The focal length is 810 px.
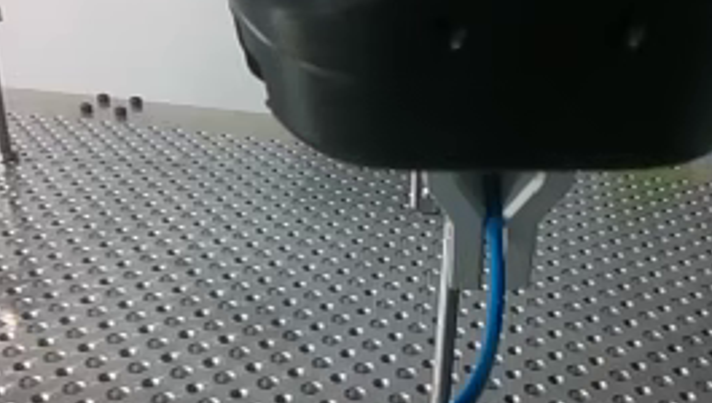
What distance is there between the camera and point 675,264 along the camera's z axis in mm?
483

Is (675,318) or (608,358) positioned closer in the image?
(608,358)

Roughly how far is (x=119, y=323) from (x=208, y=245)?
9.2cm

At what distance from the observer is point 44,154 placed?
621 mm

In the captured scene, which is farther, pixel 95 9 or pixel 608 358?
pixel 95 9

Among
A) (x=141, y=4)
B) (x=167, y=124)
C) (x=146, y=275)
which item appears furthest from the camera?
(x=141, y=4)

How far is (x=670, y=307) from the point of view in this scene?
17.14 inches

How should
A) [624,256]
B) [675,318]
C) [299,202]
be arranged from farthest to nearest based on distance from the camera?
[299,202]
[624,256]
[675,318]

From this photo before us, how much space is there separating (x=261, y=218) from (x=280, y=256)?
54mm

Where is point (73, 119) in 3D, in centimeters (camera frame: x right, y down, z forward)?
(-22.9, -6.6, 69.5)

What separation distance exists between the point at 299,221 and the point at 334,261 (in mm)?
60

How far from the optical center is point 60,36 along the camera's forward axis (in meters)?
1.234

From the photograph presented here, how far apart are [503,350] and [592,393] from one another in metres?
0.050

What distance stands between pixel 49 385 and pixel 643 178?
442mm

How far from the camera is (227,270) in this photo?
1.527ft

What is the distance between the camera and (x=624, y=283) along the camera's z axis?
0.460m

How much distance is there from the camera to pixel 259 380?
0.372 m

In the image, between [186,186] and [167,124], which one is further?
[167,124]

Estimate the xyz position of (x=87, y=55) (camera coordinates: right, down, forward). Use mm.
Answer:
(-387, -211, 1238)

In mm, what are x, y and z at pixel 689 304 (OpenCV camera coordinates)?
(185, 57, 440)

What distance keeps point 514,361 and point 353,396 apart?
3.20 inches

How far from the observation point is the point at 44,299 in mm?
433

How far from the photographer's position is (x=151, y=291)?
44.3 centimetres
